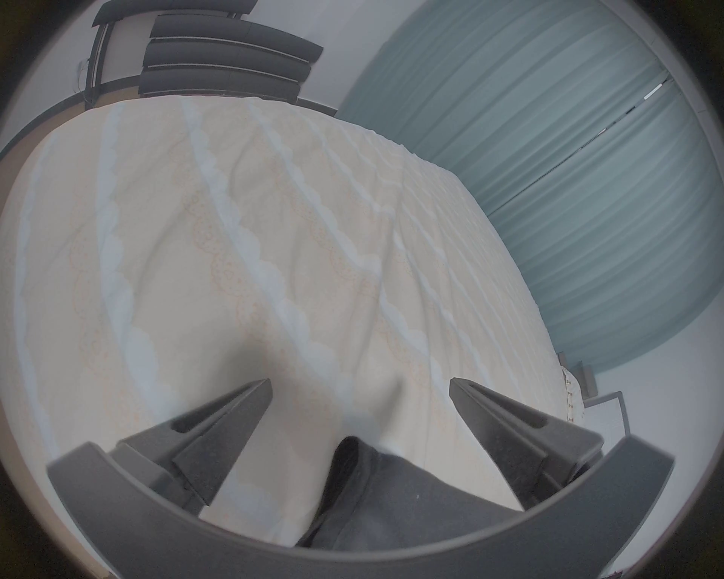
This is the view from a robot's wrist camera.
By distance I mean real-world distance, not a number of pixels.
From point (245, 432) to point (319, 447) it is 4cm.
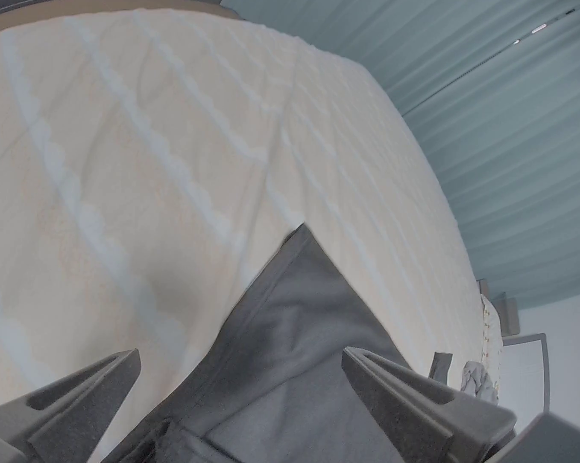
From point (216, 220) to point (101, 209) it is 8cm.
